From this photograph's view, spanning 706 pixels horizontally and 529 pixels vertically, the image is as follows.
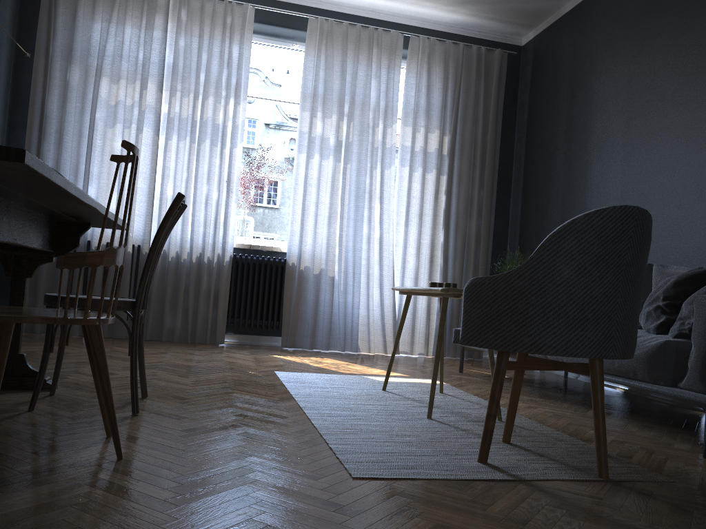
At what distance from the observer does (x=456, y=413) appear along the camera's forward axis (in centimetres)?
267

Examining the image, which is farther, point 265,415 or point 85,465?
point 265,415

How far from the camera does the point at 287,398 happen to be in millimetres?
2734

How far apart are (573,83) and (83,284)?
4.14 metres

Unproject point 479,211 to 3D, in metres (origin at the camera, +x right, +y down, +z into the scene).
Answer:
(1.13, -0.56, 5.46)

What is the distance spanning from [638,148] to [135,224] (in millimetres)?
3701

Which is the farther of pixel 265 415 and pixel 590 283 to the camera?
pixel 265 415

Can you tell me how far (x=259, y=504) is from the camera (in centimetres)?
137

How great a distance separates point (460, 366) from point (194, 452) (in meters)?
2.79

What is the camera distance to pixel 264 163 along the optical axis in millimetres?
4985

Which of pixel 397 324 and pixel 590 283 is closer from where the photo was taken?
pixel 590 283

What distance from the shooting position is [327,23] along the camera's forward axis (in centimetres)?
515

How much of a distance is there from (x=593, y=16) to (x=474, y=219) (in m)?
1.82

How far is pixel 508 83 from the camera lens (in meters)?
5.72

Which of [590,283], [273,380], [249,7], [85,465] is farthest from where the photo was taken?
[249,7]

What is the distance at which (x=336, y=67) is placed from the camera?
5.17 m

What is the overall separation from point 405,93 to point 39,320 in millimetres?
4366

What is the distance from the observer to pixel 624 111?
13.8 ft

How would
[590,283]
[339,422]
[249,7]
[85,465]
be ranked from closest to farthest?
[85,465], [590,283], [339,422], [249,7]

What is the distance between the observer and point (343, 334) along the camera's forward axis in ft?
16.6

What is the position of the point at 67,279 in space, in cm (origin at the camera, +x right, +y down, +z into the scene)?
(-218, 4, 466)

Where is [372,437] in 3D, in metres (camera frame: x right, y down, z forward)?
(0.07, 0.56, 2.09)

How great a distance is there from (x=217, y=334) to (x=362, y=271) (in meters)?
1.30
